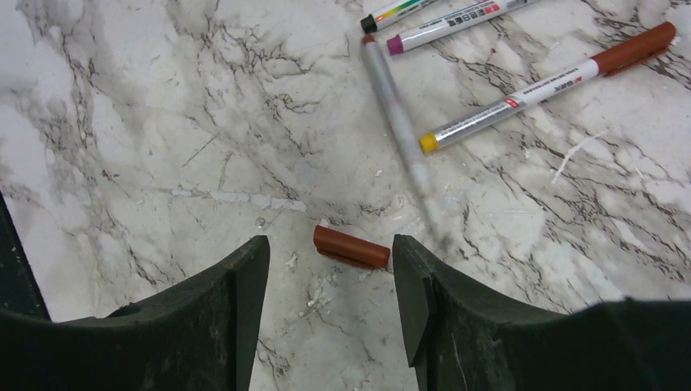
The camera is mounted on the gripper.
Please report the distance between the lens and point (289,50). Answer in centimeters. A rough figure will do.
About 23cm from the camera.

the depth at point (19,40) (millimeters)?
It's roughly 277mm from the lens.

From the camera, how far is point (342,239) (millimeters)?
Depth: 187mm.

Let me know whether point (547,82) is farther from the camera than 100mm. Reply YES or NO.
YES

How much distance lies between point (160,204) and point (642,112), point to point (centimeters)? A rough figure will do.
Approximately 28cm.

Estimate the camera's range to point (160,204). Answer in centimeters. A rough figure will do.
22cm.

